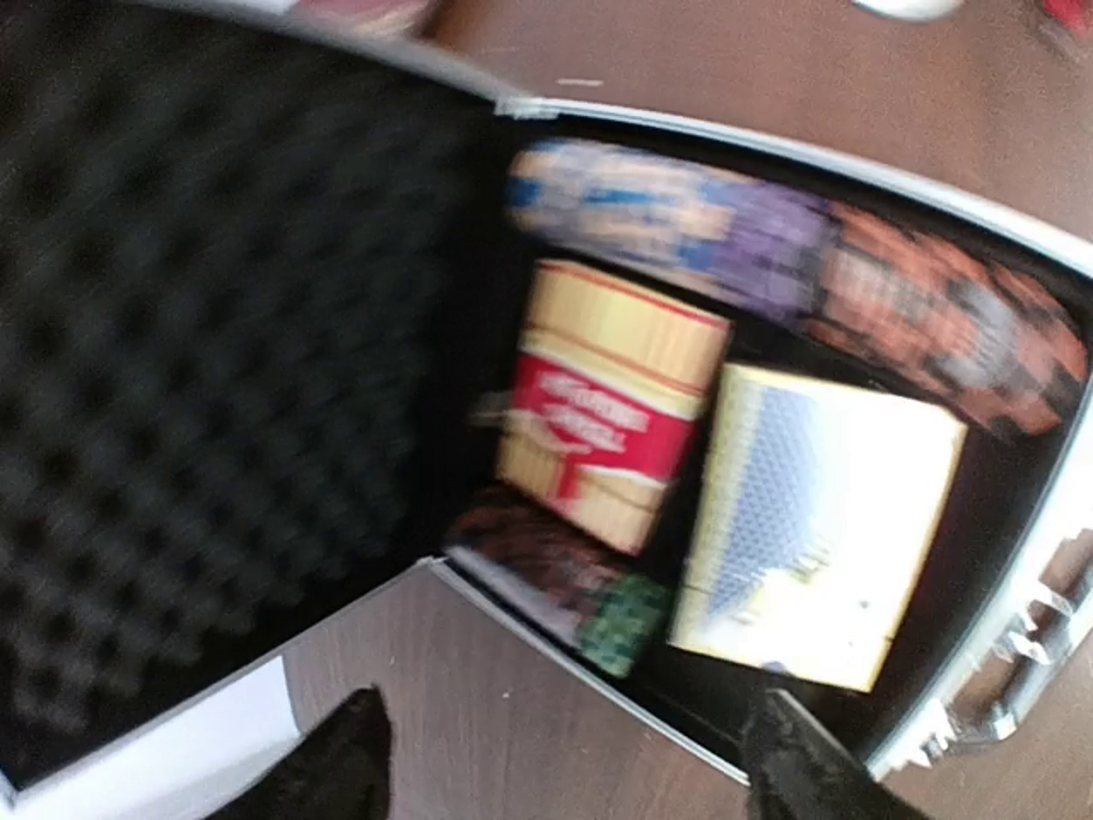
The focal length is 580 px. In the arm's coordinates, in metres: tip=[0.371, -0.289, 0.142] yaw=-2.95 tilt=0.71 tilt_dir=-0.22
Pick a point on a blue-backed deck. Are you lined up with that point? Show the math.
Blue-backed deck: at (820, 521)
Going straight down, the gripper lands at: (754, 567)
Offset right in the image ≈ 0.017 m
Offset up in the image ≈ 0.014 m
Image right, in the arm's axes = (cos(yaw), sin(yaw)) = (cos(-2.95), sin(-2.95)) = (-0.982, -0.190)
Image up, in the arm's axes = (-sin(yaw), cos(yaw)) = (0.190, -0.982)
Move = offset right · image right + offset up · image up = 0.017 · (-0.982, -0.190) + 0.014 · (0.190, -0.982) = (-0.014, -0.017) m
Goal = tip + move = (0.371, -0.289) + (-0.014, -0.017) = (0.357, -0.306) m
Distance to move = √((-0.014)² + (-0.017)²) = 0.022 m
Lined up (within 0.02 m)? 0.022 ≥ 0.02, so no
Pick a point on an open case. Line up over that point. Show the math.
Open case: at (777, 158)
Going straight down, the gripper lands at: (754, 567)
Offset right in the image ≈ 0.002 m
Offset up in the image ≈ 0.121 m
Image right, in the arm's axes = (cos(yaw), sin(yaw)) = (cos(-2.95), sin(-2.95)) = (-0.982, -0.190)
Image up, in the arm's axes = (-sin(yaw), cos(yaw)) = (0.190, -0.982)
Move = offset right · image right + offset up · image up = 0.002 · (-0.982, -0.190) + 0.121 · (0.190, -0.982) = (0.021, -0.119) m
Goal = tip + move = (0.371, -0.289) + (0.021, -0.119) = (0.392, -0.408) m
Distance to move = √(0.021² + (-0.119)²) = 0.121 m
Lined up before moving (within 0.02 m)? 0.121 ≥ 0.02, so no
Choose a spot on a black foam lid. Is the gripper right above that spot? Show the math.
Black foam lid: at (207, 342)
Going straight down, the gripper lands at: (754, 567)
Offset right in the image ≈ -0.107 m
Offset up in the image ≈ 0.068 m
Image right, in the arm's axes = (cos(yaw), sin(yaw)) = (cos(-2.95), sin(-2.95)) = (-0.982, -0.190)
Image up, in the arm's axes = (-sin(yaw), cos(yaw)) = (0.190, -0.982)
Move = offset right · image right + offset up · image up = -0.107 · (-0.982, -0.190) + 0.068 · (0.190, -0.982) = (0.118, -0.046) m
Goal = tip + move = (0.371, -0.289) + (0.118, -0.046) = (0.489, -0.335) m
Distance to move = √(0.118² + (-0.046)²) = 0.127 m
Lined up (within 0.02 m)? 0.127 ≥ 0.02, so no
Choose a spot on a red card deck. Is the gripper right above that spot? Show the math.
Red card deck: at (598, 402)
Going straight down, the gripper lands at: (754, 567)
Offset right in the image ≈ -0.063 m
Offset up in the image ≈ 0.044 m
Image right, in the arm's axes = (cos(yaw), sin(yaw)) = (cos(-2.95), sin(-2.95)) = (-0.982, -0.190)
Image up, in the arm's axes = (-sin(yaw), cos(yaw)) = (0.190, -0.982)
Move = offset right · image right + offset up · image up = -0.063 · (-0.982, -0.190) + 0.044 · (0.190, -0.982) = (0.070, -0.031) m
Goal = tip + move = (0.371, -0.289) + (0.070, -0.031) = (0.441, -0.320) m
Distance to move = √(0.070² + (-0.031)²) = 0.077 m
Lined up (within 0.02 m)? 0.077 ≥ 0.02, so no
